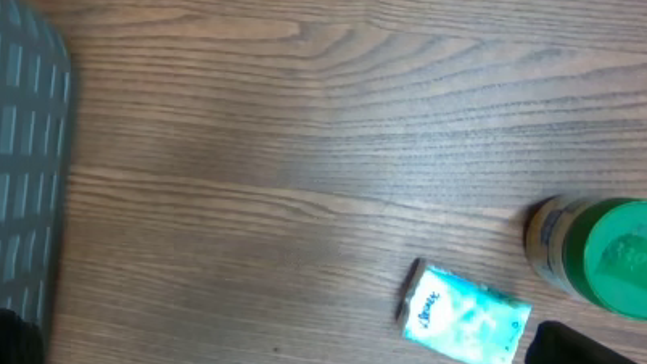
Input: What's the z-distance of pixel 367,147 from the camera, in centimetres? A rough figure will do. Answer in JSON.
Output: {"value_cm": 38}
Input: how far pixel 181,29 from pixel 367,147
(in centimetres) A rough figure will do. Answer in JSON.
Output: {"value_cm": 16}
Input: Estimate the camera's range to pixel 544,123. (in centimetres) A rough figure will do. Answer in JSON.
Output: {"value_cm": 38}
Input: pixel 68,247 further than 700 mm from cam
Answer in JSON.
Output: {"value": false}
